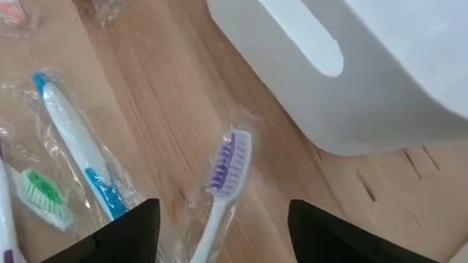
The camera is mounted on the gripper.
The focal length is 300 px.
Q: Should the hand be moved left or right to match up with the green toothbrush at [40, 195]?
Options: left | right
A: left
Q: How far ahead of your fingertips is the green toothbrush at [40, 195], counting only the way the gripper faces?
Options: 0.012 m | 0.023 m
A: 0.023 m
